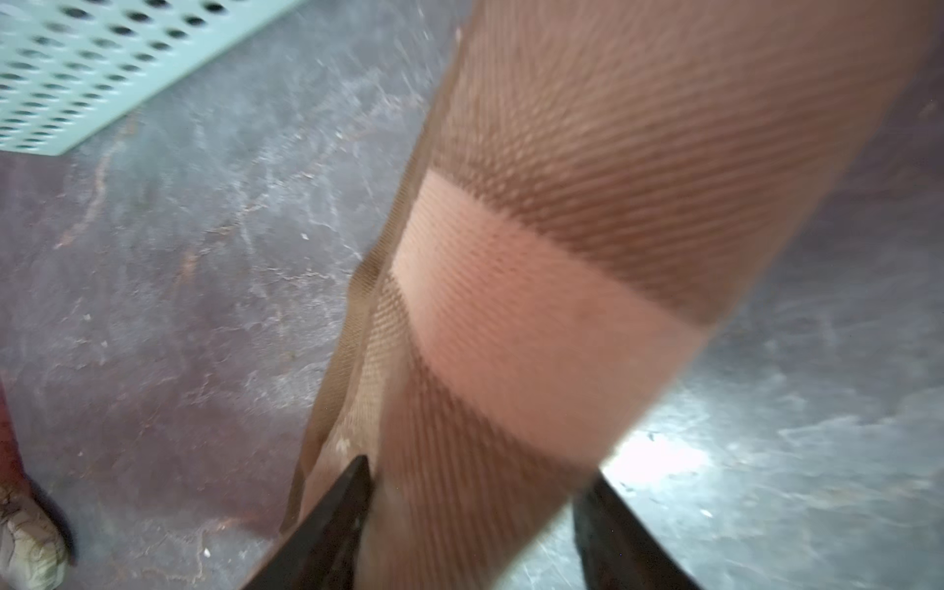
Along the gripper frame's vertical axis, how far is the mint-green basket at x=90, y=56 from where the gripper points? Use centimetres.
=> It's 11.3 centimetres up in the gripper's frame.
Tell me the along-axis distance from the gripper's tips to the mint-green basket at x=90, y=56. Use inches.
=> 5.3 inches or so.
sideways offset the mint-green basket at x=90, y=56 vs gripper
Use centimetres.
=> Close to 19.3 centimetres to the left.
